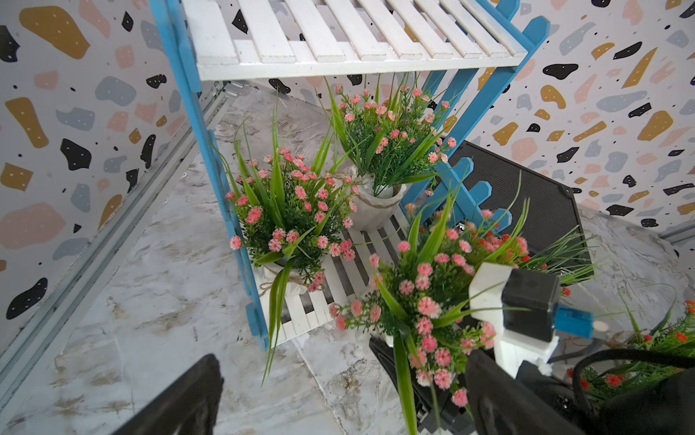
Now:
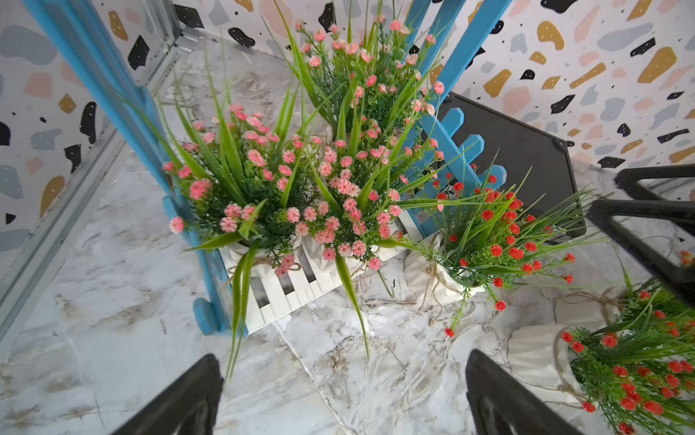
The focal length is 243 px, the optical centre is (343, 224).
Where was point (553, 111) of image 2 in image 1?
[559, 160]
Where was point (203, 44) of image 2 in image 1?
[248, 90]
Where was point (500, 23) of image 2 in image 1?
[507, 86]
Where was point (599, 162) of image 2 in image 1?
[608, 209]
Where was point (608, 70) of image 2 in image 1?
[608, 128]
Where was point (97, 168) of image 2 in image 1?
[151, 190]
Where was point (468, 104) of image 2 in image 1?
[478, 151]
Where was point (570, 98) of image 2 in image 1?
[574, 149]
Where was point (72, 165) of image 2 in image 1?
[129, 185]
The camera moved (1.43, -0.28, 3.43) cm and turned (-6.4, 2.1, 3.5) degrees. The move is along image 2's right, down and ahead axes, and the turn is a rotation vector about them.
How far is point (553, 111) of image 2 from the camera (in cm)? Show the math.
Match in image 1: (559, 160)
Lens distortion: small
Without the rotation = (559, 160) rotated by (6.4, -2.1, -3.5) degrees = (546, 119)
Shift in y = 119 - 111 = 8 px, too small to triangulate
Depth by eye: about 50.5 cm
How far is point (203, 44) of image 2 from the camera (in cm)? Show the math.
Match in image 1: (248, 90)
Lens distortion: small, but non-square pixels can throw off triangulation
Depth by eye: about 43.4 cm
